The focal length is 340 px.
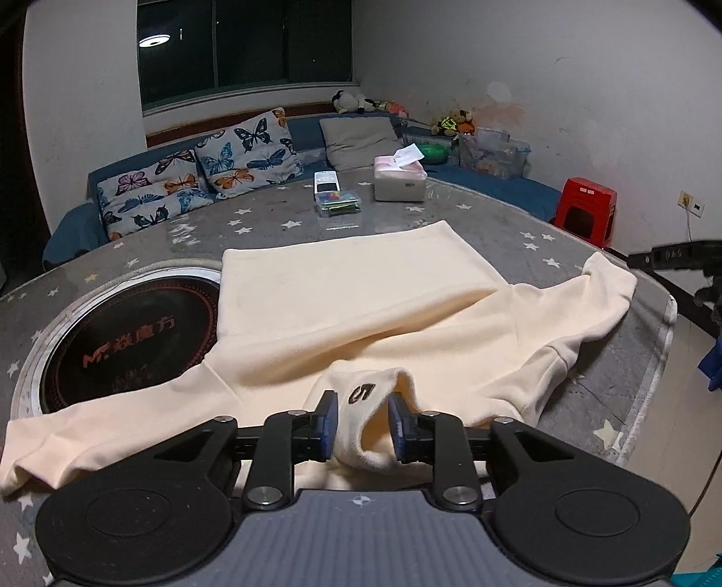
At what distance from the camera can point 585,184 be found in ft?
4.609

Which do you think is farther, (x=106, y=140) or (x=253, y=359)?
(x=106, y=140)

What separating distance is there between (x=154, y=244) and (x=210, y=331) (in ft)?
0.919

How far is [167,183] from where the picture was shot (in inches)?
59.19

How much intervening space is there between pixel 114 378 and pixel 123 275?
0.676 ft

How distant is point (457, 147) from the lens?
6.631ft

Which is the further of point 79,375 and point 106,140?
point 106,140

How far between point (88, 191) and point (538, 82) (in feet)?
9.227

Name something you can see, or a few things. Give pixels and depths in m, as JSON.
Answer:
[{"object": "grey star-patterned table cover", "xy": [492, 225], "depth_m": 0.461}, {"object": "round black induction hob", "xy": [126, 343], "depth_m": 0.269}, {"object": "sleeve", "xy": [603, 288], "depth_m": 0.314}, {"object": "cream fleece sweatshirt", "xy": [342, 288], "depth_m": 0.317}, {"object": "white tissue box", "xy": [400, 183], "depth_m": 0.515}]

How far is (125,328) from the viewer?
0.287 metres

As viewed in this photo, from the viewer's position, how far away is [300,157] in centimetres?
204.0

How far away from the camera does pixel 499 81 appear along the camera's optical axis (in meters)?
1.723

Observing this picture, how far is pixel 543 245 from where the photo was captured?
0.416m

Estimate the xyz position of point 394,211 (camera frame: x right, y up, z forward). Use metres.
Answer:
(0.048, 0.162, 0.497)

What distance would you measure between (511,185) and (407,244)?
173.1 centimetres

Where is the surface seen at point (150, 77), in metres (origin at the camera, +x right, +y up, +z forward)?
(-1.644, 1.862, 1.694)

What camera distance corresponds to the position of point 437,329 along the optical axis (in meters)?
0.262

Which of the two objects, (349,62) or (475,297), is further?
(349,62)
